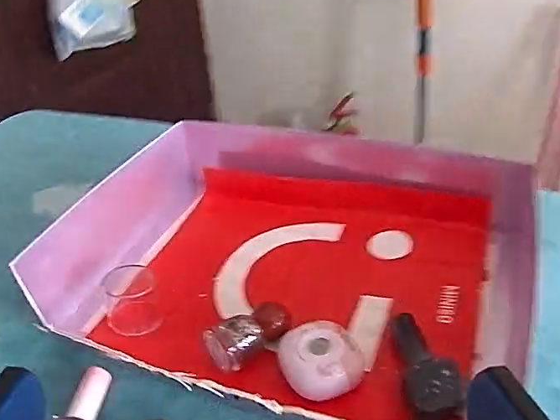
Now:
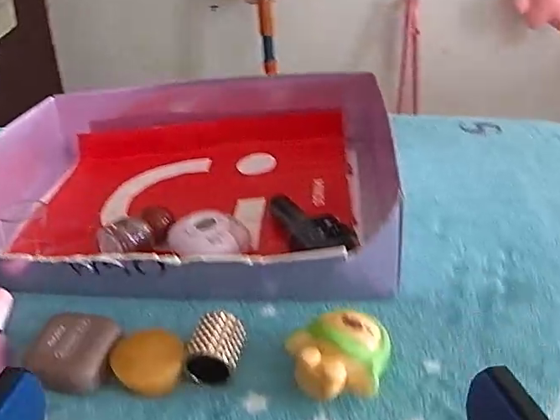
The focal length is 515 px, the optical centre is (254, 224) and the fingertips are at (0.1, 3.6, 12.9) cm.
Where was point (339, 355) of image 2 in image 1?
out of view
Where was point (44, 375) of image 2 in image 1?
out of view
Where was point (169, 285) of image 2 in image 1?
[268, 416]
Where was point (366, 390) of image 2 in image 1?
out of view
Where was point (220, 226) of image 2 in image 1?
[334, 353]
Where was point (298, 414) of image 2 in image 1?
out of view
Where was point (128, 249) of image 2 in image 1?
[231, 370]
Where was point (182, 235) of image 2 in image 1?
[292, 353]
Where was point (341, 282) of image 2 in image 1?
out of view
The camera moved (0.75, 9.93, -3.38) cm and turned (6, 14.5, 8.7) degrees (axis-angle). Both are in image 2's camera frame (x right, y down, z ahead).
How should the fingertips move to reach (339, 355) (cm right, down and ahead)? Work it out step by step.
Same point in image 1: out of view, so can't triangulate
Estimated depth ~ 20.7 cm
Right of the camera ~ 3.5 cm
Down from the camera ~ 5.5 cm
Offset = (right, down, depth) - fingertips = (3.5, 5.5, 20.7) - (0.1, 3.6, 12.9) = (3.4, 1.9, 7.8) cm
Between the fingers? no
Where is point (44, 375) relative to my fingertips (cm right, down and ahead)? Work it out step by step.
Same point in image 1: out of view, so can't triangulate
Estimated depth ~ 23.5 cm
Right of the camera ~ -10.5 cm
Down from the camera ~ 7.6 cm
Offset = (right, down, depth) - fingertips = (-10.5, 7.6, 23.5) - (0.1, 3.6, 12.9) = (-10.6, 4.0, 10.6) cm
Between the fingers? no
